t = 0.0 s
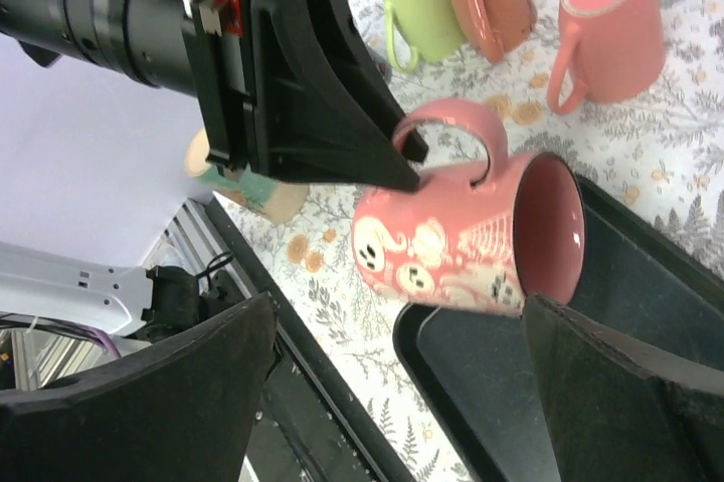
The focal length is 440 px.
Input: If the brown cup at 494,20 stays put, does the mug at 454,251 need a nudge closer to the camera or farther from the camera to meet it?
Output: Farther
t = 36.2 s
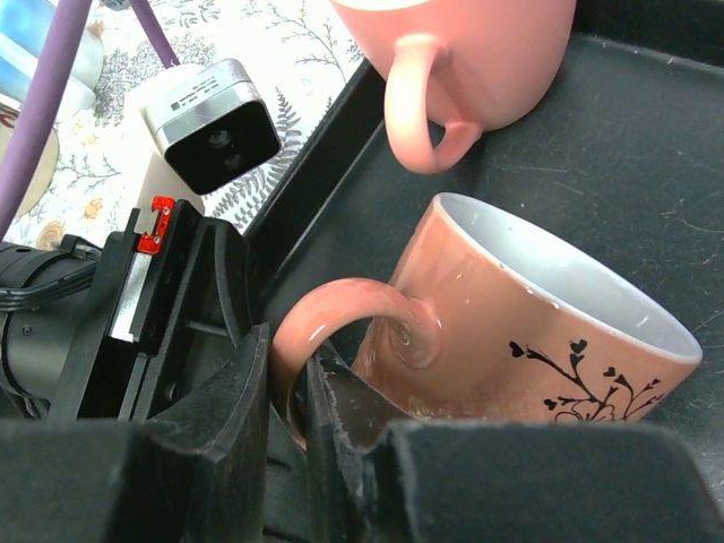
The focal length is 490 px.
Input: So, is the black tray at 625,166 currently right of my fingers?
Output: Yes
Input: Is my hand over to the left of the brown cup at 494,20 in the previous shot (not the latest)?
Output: Yes
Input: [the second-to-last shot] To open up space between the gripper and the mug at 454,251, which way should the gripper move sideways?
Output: Left
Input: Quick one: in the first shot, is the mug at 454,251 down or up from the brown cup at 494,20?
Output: Down
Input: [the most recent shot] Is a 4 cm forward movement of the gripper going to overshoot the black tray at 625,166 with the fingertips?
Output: No
